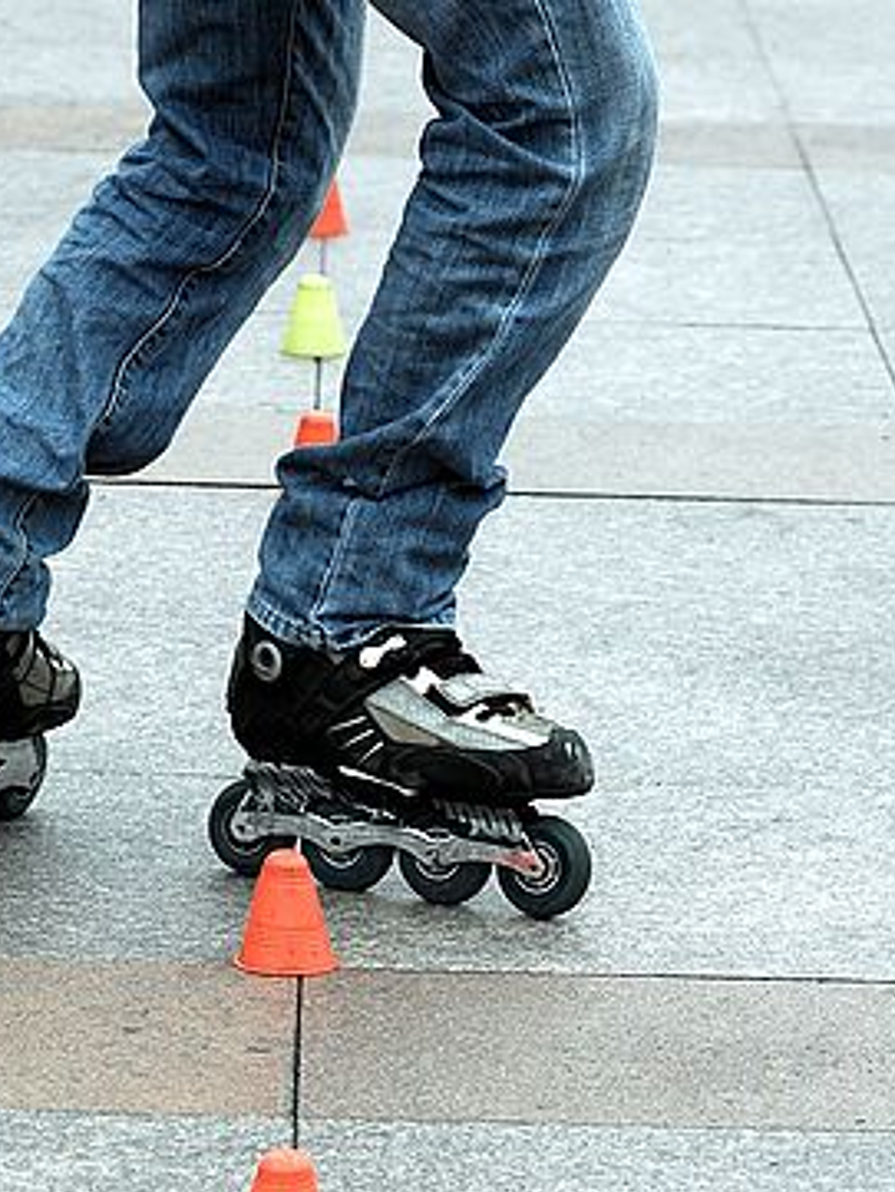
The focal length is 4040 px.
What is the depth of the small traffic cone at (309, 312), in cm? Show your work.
Edge pixels: (312, 273), (312, 361)
True span ≈ 17.8 cm
Span in the image = 361 − 273 = 88 px
Depth = focal length × true span / span in the image = 4040 × 17.8 / 88 = 817.2 cm
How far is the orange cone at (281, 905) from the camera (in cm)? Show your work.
Edge pixels: (286, 848), (286, 979)
True span ≈ 16.3 cm
Span in the image = 979 − 848 = 131 px
Depth = focal length × true span / span in the image = 4040 × 16.3 / 131 = 502.7 cm
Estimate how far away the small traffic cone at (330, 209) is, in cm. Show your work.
Edge pixels: (339, 186), (314, 242)
True span ≈ 13.9 cm
Span in the image = √((339 − 314)² + (242 − 186)²) = 61 px
Depth = focal length × true span / span in the image = 4040 × 13.9 / 61 = 920.6 cm
